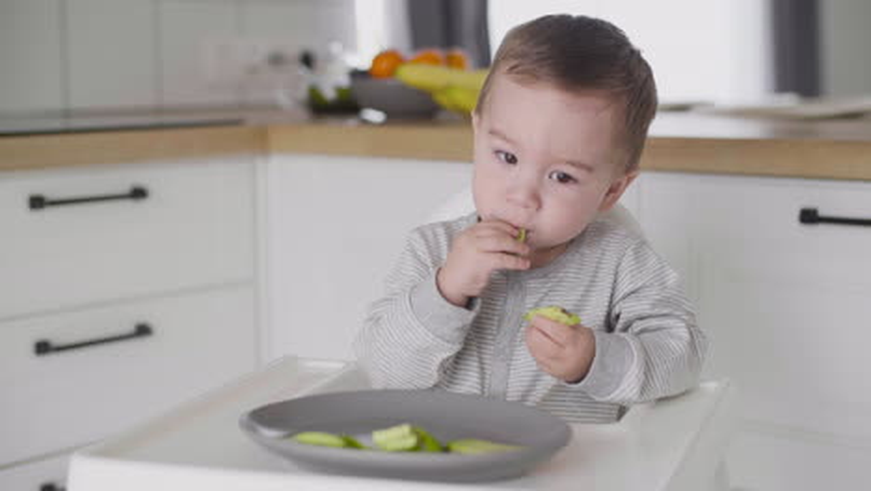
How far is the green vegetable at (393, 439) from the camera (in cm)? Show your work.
Opposite edges: (371, 438), (420, 438)
Actual span ≈ 3.4 cm
Span in pixels = 420 - 371 = 49 px
Focal length ≈ 1210 px
Distance = focal length · actual span / span in pixels = 1210 · 3.4 / 49 = 84.0 cm
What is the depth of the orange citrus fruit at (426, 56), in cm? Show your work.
Opposite edges: (409, 58), (445, 61)
Actual span ≈ 6.9 cm
Span in pixels = √((445 - 409)² + (61 - 58)²) = 36 px
Distance = focal length · actual span / span in pixels = 1210 · 6.9 / 36 = 231.9 cm
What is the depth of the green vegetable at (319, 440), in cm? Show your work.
Opposite edges: (292, 437), (348, 444)
Actual span ≈ 3.9 cm
Span in pixels = √((348 - 292)² + (444 - 437)²) = 56 px
Distance = focal length · actual span / span in pixels = 1210 · 3.9 / 56 = 84.3 cm
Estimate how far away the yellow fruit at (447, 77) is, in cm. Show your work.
Opposite edges: (395, 74), (484, 82)
Actual span ≈ 16.3 cm
Span in pixels = √((484 - 395)² + (82 - 74)²) = 89 px
Distance = focal length · actual span / span in pixels = 1210 · 16.3 / 89 = 221.6 cm
